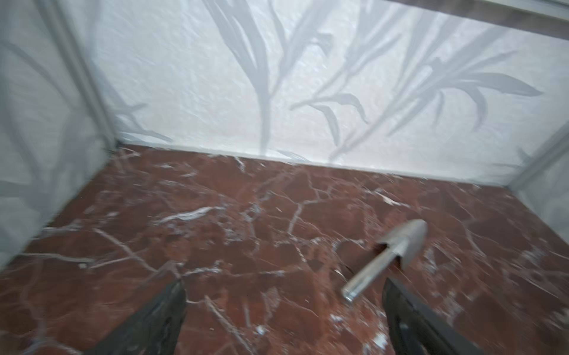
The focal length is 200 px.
<question>Report the depth value at point (280,292). Use meters. A rough figure will do. Return JSON.</question>
<answer>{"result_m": 0.31}</answer>
<question>Estimate, in the real 3D scene, the distance from point (52,129) to point (122,190). Use meters. A rough figure will do. Return JSON.</question>
<answer>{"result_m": 0.17}</answer>
<question>If you measured from the camera, would point (267,341) or point (413,11) be closer? Return JSON.</question>
<answer>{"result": "point (267,341)"}</answer>
